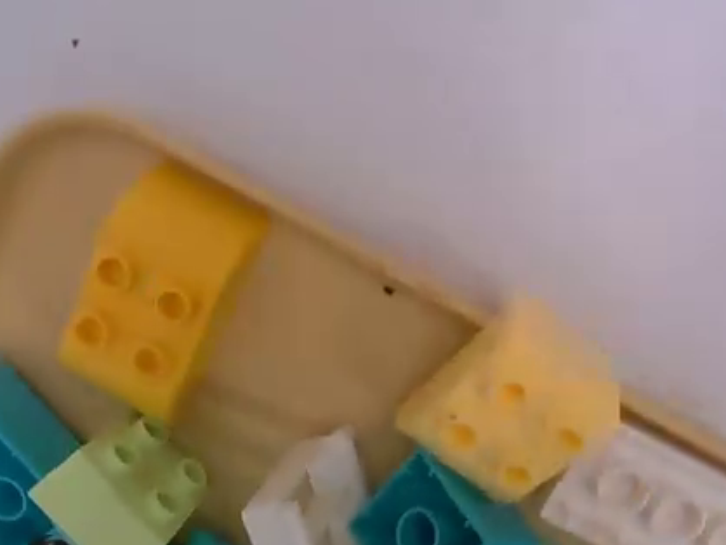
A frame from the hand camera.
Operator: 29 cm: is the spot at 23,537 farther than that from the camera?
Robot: No
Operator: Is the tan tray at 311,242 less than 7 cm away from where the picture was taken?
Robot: No
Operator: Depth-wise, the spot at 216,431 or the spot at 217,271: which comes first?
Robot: spot at 217,271
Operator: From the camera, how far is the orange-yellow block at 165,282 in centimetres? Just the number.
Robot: 16.4
